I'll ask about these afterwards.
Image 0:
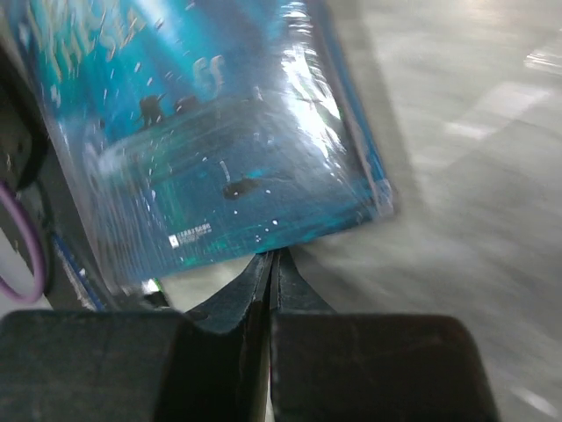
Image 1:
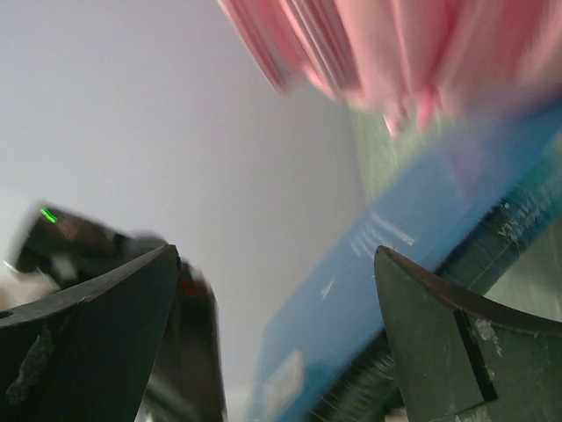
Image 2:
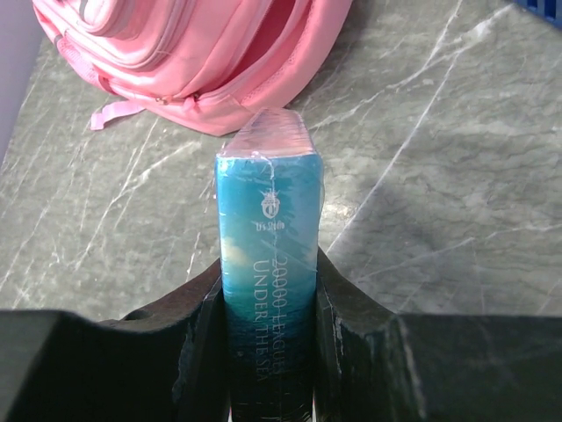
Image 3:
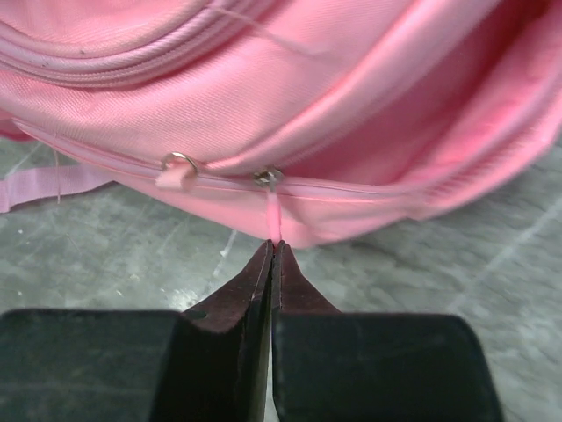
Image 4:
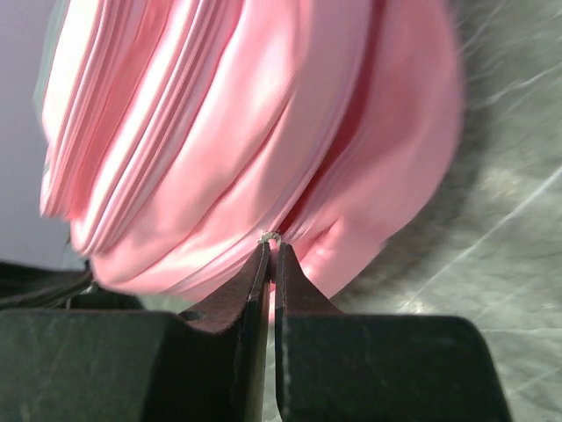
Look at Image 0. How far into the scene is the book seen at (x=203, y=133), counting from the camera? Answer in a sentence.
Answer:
The z-distance from the camera to the book seen at (x=203, y=133) is 140 mm.
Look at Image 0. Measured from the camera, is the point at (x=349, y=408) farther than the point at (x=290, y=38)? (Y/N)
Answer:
N
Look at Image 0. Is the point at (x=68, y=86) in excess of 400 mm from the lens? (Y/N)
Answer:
N
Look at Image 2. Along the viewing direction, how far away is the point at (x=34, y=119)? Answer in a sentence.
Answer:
Along the camera's viewing axis, the point at (x=34, y=119) is 596 mm out.
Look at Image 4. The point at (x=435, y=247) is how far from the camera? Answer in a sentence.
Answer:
The point at (x=435, y=247) lies at roughly 234 mm from the camera.
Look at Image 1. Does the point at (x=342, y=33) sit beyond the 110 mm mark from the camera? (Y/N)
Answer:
Y
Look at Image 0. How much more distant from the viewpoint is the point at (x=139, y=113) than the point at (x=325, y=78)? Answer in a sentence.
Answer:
The point at (x=139, y=113) is more remote from the camera than the point at (x=325, y=78) by 35 mm.
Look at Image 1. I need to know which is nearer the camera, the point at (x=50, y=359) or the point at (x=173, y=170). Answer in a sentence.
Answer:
Comparing the point at (x=50, y=359) and the point at (x=173, y=170), the smaller distance from the camera belongs to the point at (x=50, y=359).
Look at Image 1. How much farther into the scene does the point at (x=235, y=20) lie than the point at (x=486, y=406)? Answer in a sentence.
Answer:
Depth-wise, the point at (x=235, y=20) exceeds the point at (x=486, y=406) by 108 mm.
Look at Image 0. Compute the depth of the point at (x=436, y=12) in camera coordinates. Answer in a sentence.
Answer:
The camera sees the point at (x=436, y=12) at a depth of 104 mm.
